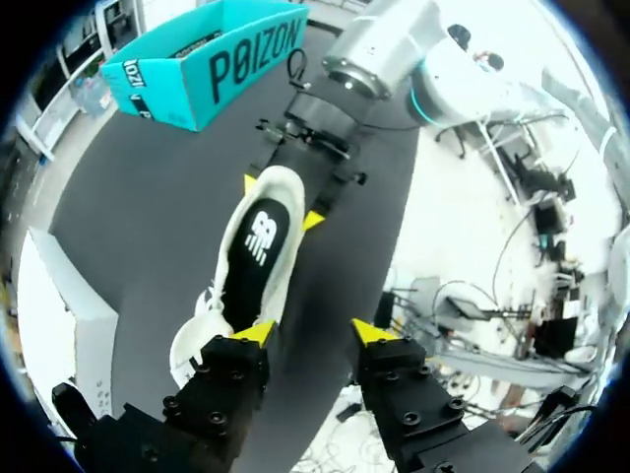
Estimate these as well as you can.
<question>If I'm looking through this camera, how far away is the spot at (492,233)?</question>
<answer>162.5 centimeters</answer>
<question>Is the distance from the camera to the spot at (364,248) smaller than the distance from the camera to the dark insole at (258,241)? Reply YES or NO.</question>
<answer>NO</answer>
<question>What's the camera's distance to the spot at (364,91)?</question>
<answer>16.7 centimeters</answer>
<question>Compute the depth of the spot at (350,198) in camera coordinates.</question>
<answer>32.8 centimeters</answer>
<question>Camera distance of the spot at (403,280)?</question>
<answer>108.0 centimeters</answer>
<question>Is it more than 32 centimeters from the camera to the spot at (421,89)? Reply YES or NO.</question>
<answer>NO</answer>
